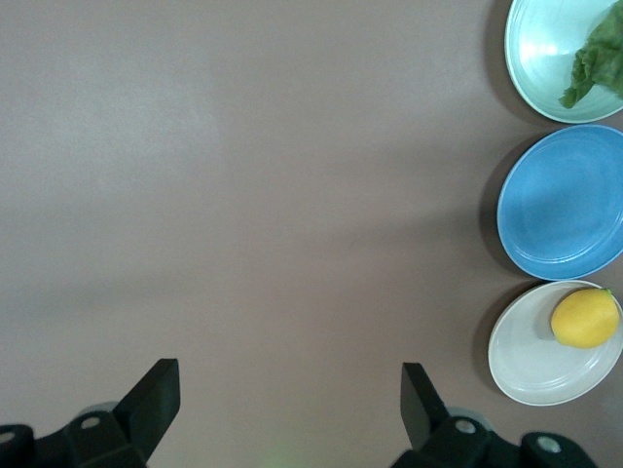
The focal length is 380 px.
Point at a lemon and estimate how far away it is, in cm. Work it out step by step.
Position in the image: (584, 318)
Opposite edges: (585, 288), (585, 348)
Apparent span = 348 − 288 = 60 px
Actual span ≈ 7.8 cm
Distance from the camera = focal length × actual span / apparent span = 380 × 7.8 / 60 = 49.4 cm
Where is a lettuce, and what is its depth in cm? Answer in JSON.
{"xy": [596, 60], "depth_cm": 42.6}
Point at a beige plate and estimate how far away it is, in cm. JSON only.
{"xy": [530, 366], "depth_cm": 54.2}
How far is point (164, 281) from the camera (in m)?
0.48
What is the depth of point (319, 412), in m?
0.55
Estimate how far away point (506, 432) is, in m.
0.58
